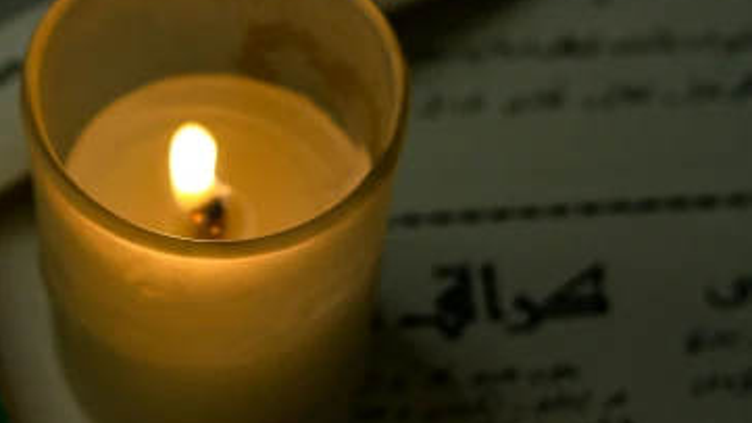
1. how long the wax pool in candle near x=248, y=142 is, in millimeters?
49
